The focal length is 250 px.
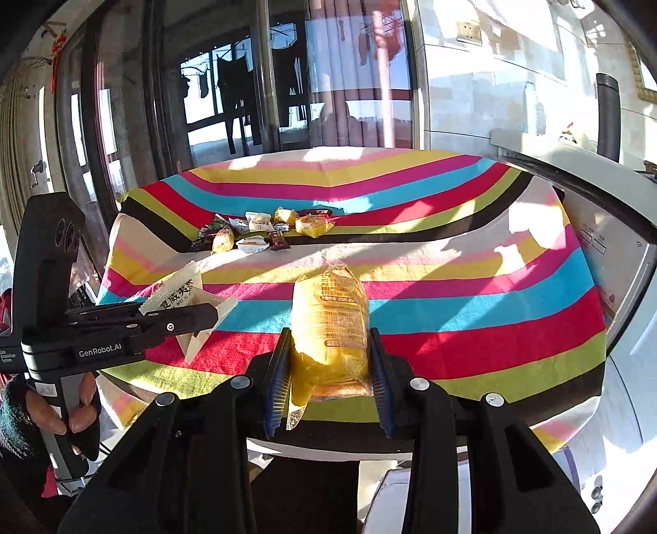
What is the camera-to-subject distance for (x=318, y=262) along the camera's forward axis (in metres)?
0.433

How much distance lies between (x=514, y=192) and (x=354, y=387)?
0.508m

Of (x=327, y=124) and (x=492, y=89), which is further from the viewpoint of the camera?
(x=327, y=124)

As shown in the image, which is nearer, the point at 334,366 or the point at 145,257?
the point at 334,366

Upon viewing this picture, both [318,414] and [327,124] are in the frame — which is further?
[327,124]

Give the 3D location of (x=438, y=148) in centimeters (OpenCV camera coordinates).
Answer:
(33.9, -38.8, 66.7)

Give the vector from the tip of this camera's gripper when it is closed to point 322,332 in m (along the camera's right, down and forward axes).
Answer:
(-0.005, -0.011, -0.023)

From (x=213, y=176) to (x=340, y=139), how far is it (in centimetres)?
56.2

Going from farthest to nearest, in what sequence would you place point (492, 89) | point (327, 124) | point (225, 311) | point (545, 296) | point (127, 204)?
1. point (327, 124)
2. point (492, 89)
3. point (127, 204)
4. point (545, 296)
5. point (225, 311)

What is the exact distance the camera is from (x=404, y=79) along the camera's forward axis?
0.737 m

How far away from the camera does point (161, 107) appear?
2.531 ft

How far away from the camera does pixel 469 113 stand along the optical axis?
1.910ft

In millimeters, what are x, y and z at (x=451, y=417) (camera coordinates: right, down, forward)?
(35, 42, 58)

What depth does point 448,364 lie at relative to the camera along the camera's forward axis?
9.31 inches

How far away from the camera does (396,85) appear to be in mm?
768

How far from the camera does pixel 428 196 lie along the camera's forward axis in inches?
21.92

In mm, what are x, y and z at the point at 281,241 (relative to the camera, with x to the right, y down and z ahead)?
(-94, -60, 482)

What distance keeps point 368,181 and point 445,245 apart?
291mm

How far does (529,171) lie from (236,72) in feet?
3.783

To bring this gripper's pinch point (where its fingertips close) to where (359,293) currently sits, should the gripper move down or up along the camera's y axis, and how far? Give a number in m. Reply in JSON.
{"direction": "up", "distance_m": 0.026}

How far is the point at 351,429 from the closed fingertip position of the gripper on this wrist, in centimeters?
12.2

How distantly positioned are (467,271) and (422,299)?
11.3 centimetres

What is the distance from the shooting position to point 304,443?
7.54 inches

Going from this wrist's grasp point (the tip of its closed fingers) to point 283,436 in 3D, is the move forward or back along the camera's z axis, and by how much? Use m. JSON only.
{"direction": "forward", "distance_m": 0.066}

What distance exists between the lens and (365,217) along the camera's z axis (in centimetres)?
58.5

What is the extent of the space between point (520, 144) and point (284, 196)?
658 millimetres

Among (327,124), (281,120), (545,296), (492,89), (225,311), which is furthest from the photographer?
(327,124)
